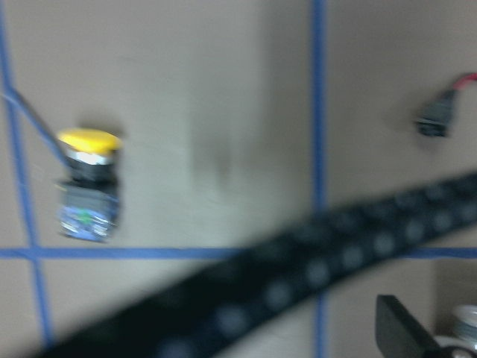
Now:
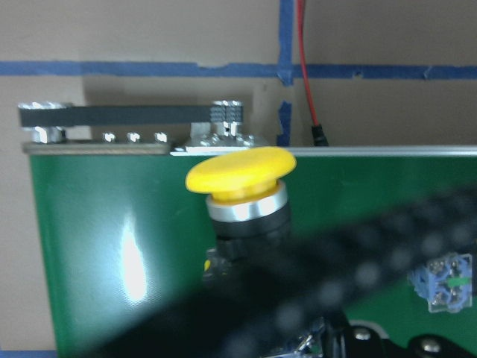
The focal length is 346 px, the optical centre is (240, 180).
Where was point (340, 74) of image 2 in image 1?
out of view
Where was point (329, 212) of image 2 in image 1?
out of view
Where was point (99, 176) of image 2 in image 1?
out of view
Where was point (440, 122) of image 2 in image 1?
out of view
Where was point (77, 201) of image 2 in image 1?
out of view
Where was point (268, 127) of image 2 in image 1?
out of view
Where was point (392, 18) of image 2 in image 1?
out of view
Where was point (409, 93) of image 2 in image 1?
out of view
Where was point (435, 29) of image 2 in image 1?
out of view
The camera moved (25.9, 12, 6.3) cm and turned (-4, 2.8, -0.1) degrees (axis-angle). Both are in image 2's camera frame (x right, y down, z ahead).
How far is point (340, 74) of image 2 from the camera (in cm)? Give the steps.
Match in image 1: out of view, so can't triangulate
Estimated depth ≈ 25.1 cm
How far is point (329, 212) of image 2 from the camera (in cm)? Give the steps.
Match in image 1: out of view, so can't triangulate
Estimated depth ≈ 19.8 cm
